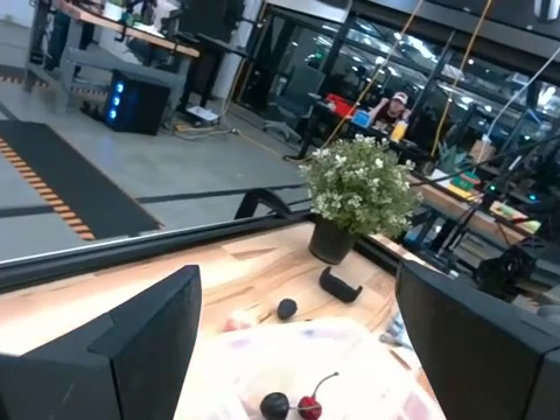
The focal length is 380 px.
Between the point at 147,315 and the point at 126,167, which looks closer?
the point at 147,315

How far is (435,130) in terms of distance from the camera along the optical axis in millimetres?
4058

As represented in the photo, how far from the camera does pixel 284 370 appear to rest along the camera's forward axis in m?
0.384

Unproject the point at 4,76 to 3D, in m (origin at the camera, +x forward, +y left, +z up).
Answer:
(3.297, 2.513, 1.215)

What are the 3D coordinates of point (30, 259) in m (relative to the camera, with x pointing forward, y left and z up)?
(0.348, 0.239, -0.048)

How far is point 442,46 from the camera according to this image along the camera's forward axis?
4.500 m

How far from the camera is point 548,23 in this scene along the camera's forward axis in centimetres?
408.7

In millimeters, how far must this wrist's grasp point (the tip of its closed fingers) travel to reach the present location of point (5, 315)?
309

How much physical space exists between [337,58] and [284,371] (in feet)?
16.801

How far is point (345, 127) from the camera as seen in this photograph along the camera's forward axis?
4300 millimetres

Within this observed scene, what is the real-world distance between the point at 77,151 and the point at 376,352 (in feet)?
8.879

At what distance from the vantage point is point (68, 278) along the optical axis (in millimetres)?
366

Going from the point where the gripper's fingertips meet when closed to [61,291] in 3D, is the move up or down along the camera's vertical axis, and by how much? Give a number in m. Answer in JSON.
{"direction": "down", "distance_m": 0.058}

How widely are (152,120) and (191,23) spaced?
1.098 meters

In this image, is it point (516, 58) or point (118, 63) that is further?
point (516, 58)

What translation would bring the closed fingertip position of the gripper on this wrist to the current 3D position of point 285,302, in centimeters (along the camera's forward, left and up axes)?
(35.9, -0.1, -9.5)

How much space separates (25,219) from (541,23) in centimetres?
506.5

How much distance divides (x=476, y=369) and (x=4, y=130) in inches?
120.64

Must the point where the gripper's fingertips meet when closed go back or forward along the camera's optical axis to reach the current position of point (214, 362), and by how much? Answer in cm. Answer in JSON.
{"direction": "forward", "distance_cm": 24.6}

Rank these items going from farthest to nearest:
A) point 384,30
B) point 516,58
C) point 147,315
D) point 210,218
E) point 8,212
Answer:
1. point 384,30
2. point 516,58
3. point 210,218
4. point 8,212
5. point 147,315

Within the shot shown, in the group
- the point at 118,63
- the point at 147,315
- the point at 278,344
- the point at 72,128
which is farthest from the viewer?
the point at 118,63

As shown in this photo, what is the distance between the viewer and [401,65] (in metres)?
4.652

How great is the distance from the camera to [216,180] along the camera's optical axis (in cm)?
321.5

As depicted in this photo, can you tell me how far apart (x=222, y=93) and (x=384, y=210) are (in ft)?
15.819

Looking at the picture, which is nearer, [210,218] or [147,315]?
[147,315]

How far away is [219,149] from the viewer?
159.69 inches

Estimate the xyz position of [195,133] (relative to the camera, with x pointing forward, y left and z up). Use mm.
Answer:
(4154, 943, 845)
